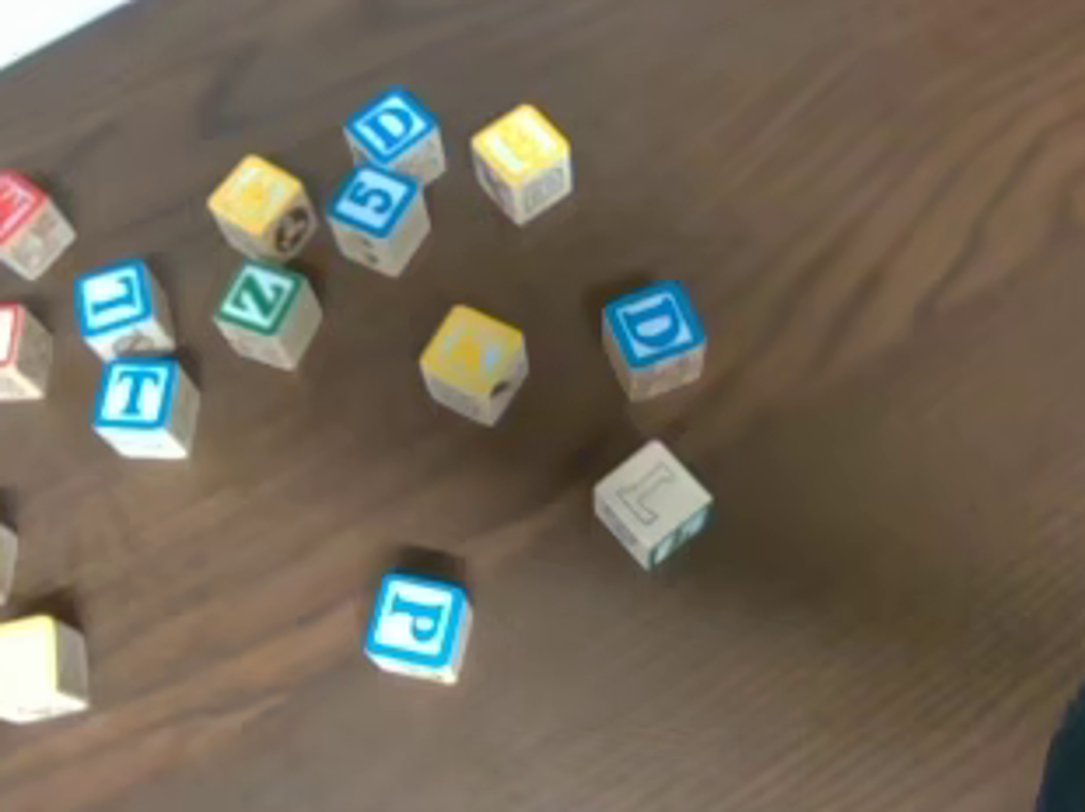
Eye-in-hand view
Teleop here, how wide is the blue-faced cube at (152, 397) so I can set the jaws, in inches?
1.5 in.

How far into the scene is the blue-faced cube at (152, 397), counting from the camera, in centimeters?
43.9 cm.

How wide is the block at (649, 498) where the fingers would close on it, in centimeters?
3.5 cm.

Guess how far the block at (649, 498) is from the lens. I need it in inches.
15.7 in.

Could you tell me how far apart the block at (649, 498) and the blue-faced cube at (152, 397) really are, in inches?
7.6 in.

